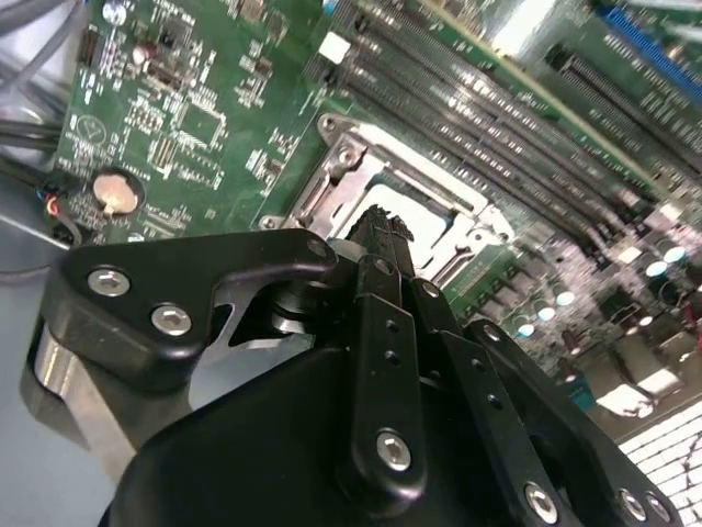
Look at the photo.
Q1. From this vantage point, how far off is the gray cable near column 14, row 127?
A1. 19.6 centimetres

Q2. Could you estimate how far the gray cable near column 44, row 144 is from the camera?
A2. 20.0 centimetres

